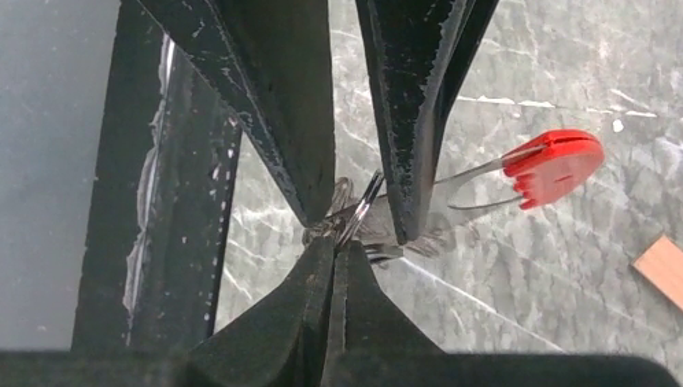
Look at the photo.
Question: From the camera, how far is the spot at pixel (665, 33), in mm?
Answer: about 356 mm

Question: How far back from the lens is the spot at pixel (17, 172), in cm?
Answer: about 49.9 cm

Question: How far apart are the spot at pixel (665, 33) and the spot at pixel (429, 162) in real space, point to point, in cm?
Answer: about 30.7 cm

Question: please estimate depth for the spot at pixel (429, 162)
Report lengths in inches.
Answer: about 4.9 in

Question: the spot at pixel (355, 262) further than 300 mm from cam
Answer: no

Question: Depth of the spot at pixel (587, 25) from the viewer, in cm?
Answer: about 37.0 cm

